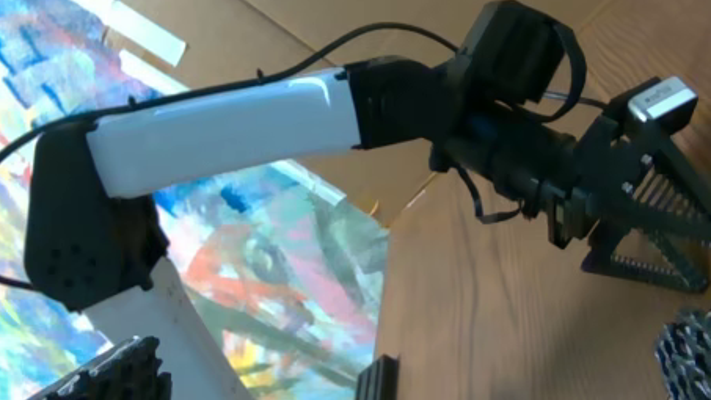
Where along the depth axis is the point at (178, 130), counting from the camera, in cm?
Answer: 34.1 cm
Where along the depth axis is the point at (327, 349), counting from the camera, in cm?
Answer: 125.7 cm
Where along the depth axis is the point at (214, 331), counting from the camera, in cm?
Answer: 128.3 cm
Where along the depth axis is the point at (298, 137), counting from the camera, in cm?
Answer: 34.8 cm
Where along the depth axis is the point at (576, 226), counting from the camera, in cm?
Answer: 31.6 cm
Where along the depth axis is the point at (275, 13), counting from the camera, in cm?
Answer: 80.5 cm
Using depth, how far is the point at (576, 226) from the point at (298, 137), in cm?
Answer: 19.1 cm
